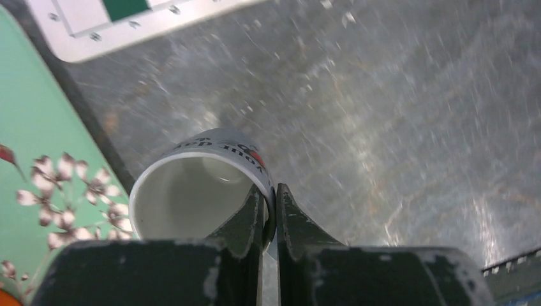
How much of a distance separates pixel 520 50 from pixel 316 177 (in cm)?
23.4

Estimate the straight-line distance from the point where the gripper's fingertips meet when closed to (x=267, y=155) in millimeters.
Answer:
133

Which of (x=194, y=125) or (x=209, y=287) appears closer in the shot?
(x=209, y=287)

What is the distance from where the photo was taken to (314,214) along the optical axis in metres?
0.302

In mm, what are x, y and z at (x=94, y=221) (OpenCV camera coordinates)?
(-187, 70, 285)

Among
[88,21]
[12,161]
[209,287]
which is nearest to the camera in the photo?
[209,287]

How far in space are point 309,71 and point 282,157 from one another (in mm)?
88

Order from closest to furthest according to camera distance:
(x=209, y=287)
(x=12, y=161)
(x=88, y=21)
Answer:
(x=209, y=287) → (x=88, y=21) → (x=12, y=161)

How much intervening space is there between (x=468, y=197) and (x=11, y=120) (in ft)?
1.547

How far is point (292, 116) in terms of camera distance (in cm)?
27.2

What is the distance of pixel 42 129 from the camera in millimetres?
257

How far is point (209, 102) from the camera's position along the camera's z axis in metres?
0.264

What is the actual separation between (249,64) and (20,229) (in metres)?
0.289

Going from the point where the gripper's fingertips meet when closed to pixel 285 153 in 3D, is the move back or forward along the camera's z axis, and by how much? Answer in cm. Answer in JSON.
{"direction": "forward", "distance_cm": 13.3}

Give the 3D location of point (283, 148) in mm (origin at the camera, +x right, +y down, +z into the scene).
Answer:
(9, -6, 280)

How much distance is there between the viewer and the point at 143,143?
0.271 meters

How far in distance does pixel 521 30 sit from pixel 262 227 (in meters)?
0.330

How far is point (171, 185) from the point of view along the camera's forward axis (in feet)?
0.509

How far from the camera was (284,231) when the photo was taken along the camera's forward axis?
83 millimetres

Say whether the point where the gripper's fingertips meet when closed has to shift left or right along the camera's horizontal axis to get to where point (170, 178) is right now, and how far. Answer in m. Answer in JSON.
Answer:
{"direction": "left", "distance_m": 0.057}

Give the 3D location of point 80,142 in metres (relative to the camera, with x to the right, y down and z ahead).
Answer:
(-0.187, -0.011, 0.262)

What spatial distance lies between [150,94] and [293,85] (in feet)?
0.443

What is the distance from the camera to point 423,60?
10.42 inches

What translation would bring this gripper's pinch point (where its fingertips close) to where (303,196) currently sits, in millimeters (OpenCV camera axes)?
(33, 27, 146)

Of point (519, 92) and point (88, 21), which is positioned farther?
point (519, 92)

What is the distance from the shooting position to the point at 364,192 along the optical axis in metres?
0.299

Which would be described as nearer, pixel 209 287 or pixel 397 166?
pixel 209 287
